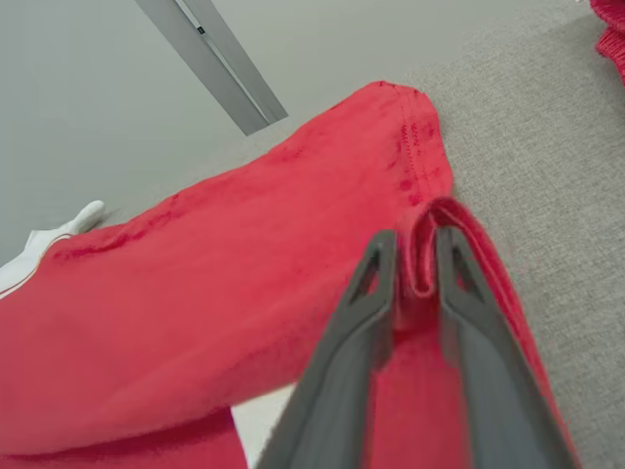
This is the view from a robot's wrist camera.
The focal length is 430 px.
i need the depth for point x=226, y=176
Maybe 27.5 cm.
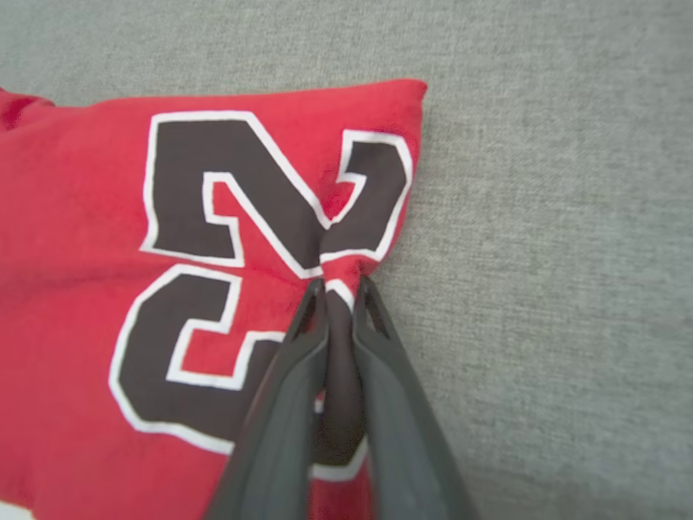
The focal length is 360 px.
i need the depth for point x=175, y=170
Maybe 9.6 cm.
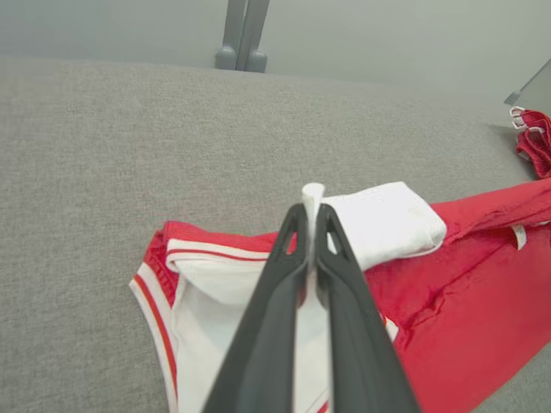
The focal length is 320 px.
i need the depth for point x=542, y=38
Maybe 83.5 cm.
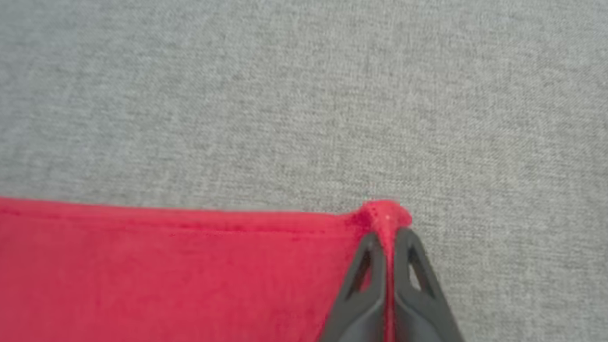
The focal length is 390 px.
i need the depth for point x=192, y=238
Maybe 11.1 cm.
